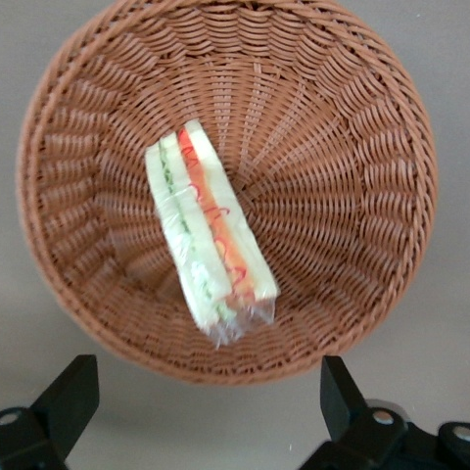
Describe the sandwich's position with the gripper's fingertips as the reference point: three values x, y, z in m, camera axes x right, y down, z forward.

[-0.006, -0.055, 0.061]

